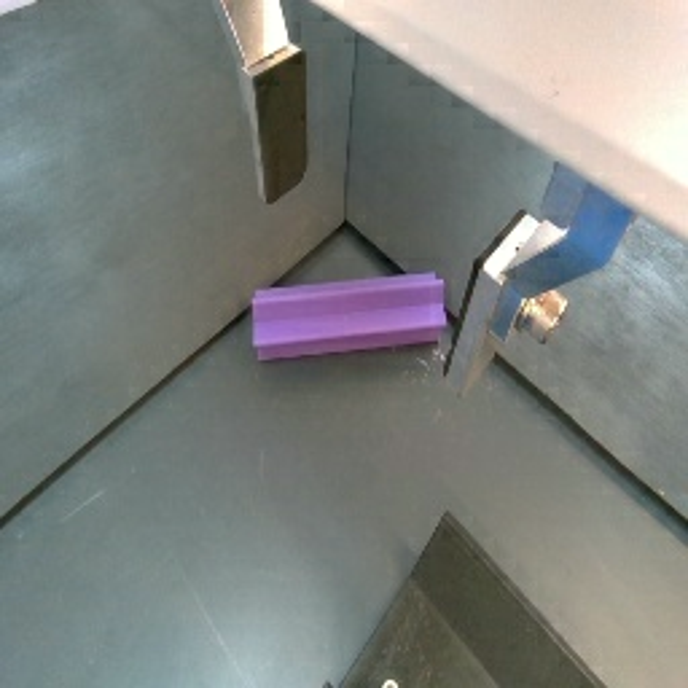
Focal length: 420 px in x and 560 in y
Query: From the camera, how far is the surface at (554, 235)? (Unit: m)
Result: Roughly 0.096 metres from the viewpoint.
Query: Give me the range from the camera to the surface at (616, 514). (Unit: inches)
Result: The surface at (616, 514) sits about 11.2 inches away.
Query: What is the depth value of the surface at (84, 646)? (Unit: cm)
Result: It's 24.9 centimetres away.
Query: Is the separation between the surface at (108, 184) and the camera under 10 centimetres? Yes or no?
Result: no
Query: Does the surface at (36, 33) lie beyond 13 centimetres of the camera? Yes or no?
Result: yes
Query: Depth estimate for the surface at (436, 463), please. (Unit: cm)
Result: It's roughly 30.3 centimetres from the lens.
